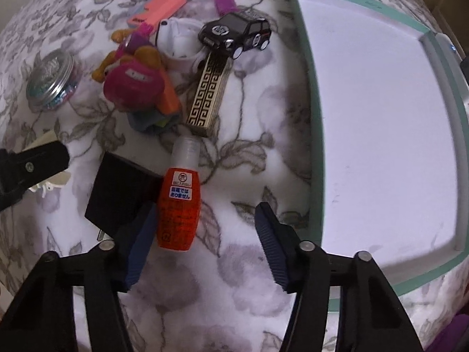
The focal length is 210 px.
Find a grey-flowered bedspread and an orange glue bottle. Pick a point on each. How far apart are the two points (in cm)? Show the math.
Grey-flowered bedspread: pixel (211, 297), depth ~ 12.1 cm
Orange glue bottle: pixel (179, 202), depth ~ 12.4 cm
Difference across the image ~ 7.5 cm
Depth difference = 12.4 - 12.1 = 0.3 cm
Distance = sqrt(difference across the image**2 + depth difference**2) = sqrt(7.5**2 + 0.3**2) = 7.5 cm
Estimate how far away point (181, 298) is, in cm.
12.4
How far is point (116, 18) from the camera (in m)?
0.214
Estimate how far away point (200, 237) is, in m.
0.135
